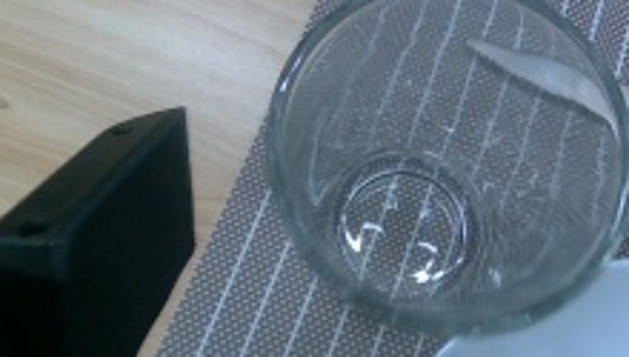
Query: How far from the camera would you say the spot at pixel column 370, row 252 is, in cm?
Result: That's 20.7 centimeters.
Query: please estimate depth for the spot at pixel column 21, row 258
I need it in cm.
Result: 6.8 centimeters from the camera.
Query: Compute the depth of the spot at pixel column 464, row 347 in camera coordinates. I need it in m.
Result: I'd say 0.182 meters.
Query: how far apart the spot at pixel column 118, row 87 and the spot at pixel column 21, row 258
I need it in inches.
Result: Straight line: 6.7 inches.
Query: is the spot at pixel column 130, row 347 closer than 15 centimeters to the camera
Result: Yes.
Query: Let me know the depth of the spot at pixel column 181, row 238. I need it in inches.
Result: Around 3.8 inches.
